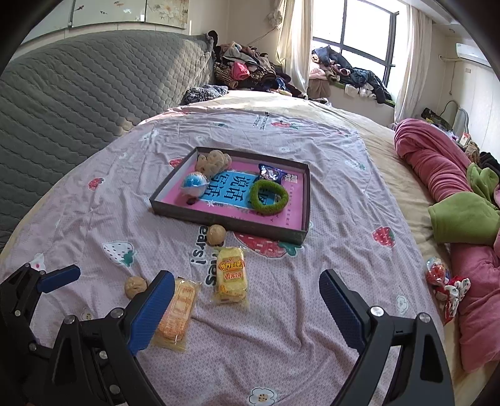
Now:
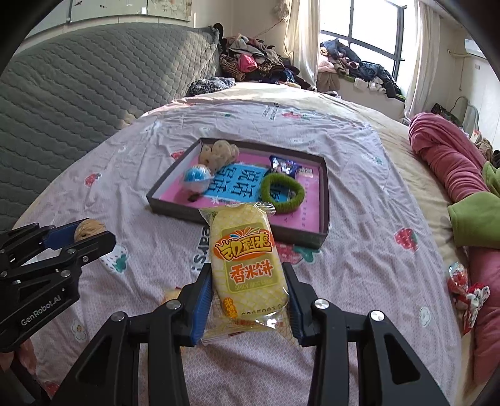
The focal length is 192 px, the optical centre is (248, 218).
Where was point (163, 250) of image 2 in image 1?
[166, 246]
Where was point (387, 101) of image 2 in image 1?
[376, 107]
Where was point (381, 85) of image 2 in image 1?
[371, 91]
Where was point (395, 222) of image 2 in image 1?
[373, 221]
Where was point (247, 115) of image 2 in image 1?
[238, 124]
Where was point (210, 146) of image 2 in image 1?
[205, 155]
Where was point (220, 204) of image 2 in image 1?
[215, 207]
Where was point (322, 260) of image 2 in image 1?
[304, 254]
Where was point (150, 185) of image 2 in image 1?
[152, 190]
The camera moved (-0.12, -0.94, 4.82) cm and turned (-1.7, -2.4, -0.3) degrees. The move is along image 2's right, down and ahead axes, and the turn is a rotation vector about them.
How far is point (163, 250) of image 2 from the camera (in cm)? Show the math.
Same point in image 1: (166, 246)
Lens distortion: too large to triangulate
Depth by eye ≈ 26.2 cm
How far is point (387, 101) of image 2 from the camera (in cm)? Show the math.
Same point in image 1: (376, 107)
Lens distortion: too large to triangulate
Depth by eye ≈ 177.9 cm
